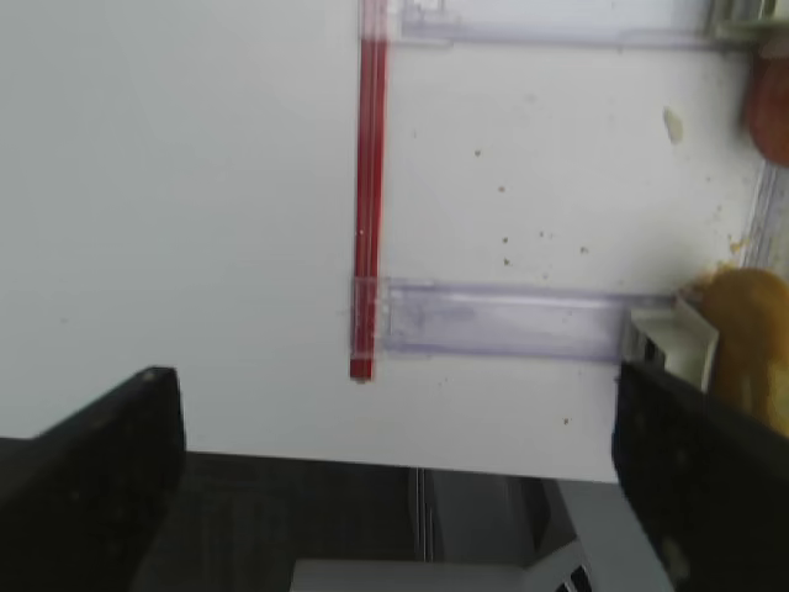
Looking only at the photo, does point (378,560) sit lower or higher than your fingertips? lower
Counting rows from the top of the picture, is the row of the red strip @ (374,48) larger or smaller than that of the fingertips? smaller
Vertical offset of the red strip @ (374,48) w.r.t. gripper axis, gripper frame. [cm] 6.3 centimeters up
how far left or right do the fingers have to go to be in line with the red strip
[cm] 0.8 centimeters to the left
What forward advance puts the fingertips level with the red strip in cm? 15.6 centimeters
